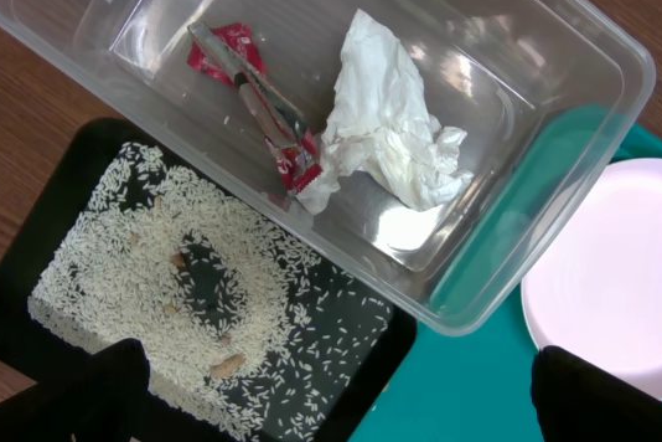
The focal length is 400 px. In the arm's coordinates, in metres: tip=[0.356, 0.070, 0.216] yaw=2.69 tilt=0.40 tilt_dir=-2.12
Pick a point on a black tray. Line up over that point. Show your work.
Black tray: pixel (11, 337)
Going straight down, the gripper lands at: (329, 247)
Gap right in the picture ≈ -0.237 m
Gap up in the picture ≈ -0.067 m
Picture right, in the arm's axes = (cos(yaw), sin(yaw)) = (cos(2.69), sin(2.69)) = (-0.900, 0.436)
Picture up, in the arm's axes = (-sin(yaw), cos(yaw)) = (-0.436, -0.900)
Move = gap right * picture right + gap up * picture up = -0.237 * (-0.900, 0.436) + (-0.067) * (-0.436, -0.900) = (0.243, -0.043) m
Target = tip + move = (0.356, 0.070) + (0.243, -0.043) = (0.599, 0.027) m
Length of the move = sqrt(0.243^2 + (-0.043)^2) = 0.247 m
Lined up before moving (within 0.02 m)? 0.247 >= 0.02, so no
